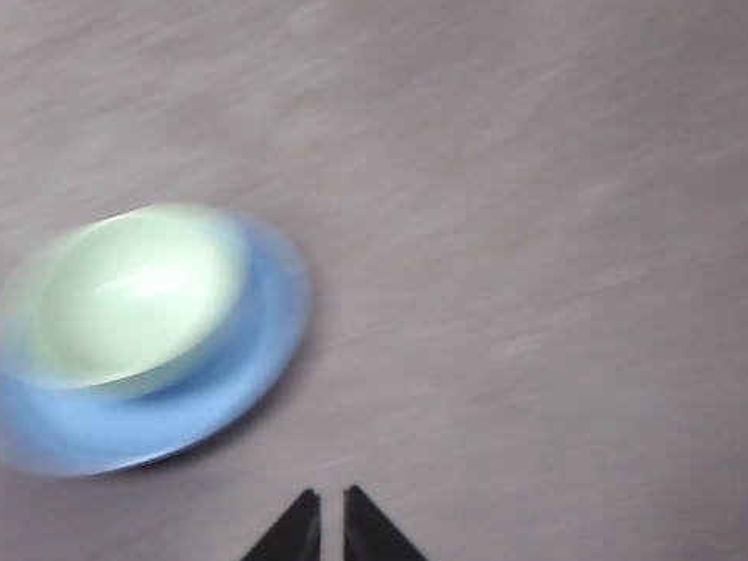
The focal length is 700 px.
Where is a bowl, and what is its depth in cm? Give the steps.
Position in the image: (128, 292)
Opposite edges: (4, 350), (247, 263)
Size in the image = √((247 - 4)² + (350 - 263)²) = 258 px
Actual size ≈ 18.2 cm
Distance = focal length × actual size / size in the image = 700 × 18.2 / 258 = 49.4 cm
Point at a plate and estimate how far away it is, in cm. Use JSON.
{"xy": [215, 393], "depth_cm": 44.1}
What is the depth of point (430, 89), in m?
0.598
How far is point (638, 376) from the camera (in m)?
0.414
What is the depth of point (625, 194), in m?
0.499
